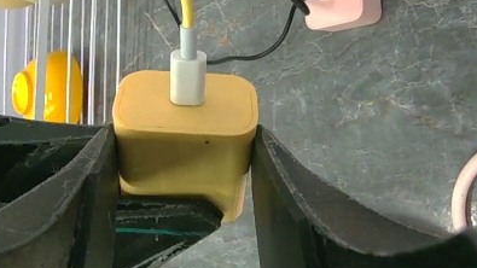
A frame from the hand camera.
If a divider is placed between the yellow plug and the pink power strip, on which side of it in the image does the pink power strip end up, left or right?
Right.
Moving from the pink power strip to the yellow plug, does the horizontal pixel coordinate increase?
No.
